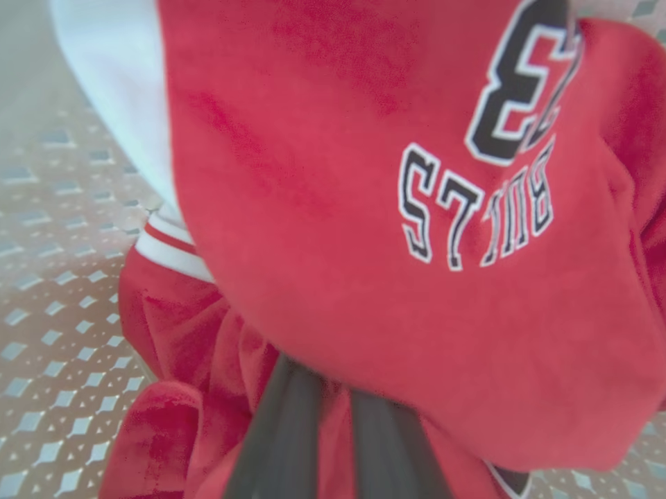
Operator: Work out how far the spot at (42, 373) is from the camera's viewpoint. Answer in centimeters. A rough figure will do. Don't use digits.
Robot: Thirteen centimetres
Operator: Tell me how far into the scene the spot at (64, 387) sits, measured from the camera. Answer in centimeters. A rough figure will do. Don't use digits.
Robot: Fourteen centimetres
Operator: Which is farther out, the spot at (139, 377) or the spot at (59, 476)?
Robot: The spot at (139, 377)
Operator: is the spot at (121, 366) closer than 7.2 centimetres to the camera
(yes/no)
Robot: No
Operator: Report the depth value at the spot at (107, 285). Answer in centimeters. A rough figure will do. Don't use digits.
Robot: Sixteen centimetres
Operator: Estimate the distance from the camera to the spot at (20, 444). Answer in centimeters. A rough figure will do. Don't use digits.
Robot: Eleven centimetres
